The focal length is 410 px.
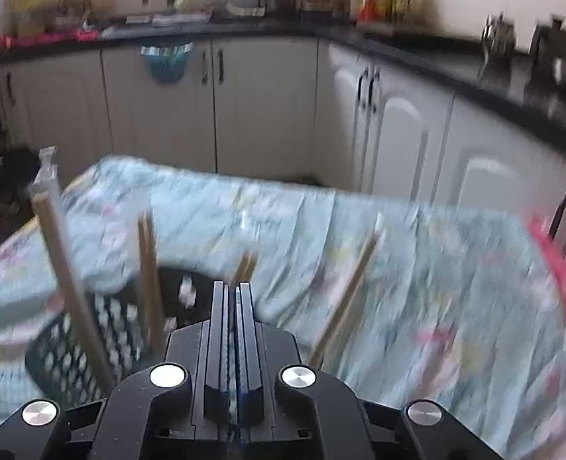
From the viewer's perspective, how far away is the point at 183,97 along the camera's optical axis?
4.674ft

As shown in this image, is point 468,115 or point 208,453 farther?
point 468,115

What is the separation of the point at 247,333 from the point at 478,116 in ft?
2.552

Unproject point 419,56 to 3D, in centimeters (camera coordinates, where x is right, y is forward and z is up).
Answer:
(34.4, 89.3, 41.3)

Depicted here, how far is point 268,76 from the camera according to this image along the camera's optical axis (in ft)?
4.816

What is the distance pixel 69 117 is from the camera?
134.1 cm

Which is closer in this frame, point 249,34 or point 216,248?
point 216,248

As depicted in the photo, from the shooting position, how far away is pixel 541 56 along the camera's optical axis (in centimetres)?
87.4

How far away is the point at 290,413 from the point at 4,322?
423 millimetres

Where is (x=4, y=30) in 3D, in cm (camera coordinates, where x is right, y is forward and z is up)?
(-123.4, 135.4, 88.7)

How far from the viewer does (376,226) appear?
560mm

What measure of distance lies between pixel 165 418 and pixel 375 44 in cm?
114.6

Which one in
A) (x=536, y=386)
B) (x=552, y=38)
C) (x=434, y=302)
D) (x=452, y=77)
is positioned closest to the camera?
(x=536, y=386)

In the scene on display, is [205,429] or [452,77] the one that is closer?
[205,429]

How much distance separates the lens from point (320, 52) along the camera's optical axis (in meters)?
1.448

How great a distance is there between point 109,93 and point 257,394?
4.920 ft

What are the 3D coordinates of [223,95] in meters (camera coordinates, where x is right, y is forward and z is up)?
(-0.220, 1.462, 0.507)

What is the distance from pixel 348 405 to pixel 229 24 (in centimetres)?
158.1

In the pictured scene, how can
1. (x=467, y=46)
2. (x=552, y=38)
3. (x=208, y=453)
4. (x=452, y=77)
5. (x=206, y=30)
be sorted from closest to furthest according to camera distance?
1. (x=208, y=453)
2. (x=452, y=77)
3. (x=552, y=38)
4. (x=467, y=46)
5. (x=206, y=30)

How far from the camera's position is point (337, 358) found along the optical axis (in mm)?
370

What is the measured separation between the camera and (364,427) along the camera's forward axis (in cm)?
6.8

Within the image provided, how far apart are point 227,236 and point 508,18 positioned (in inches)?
50.41

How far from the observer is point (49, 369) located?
23.3 centimetres
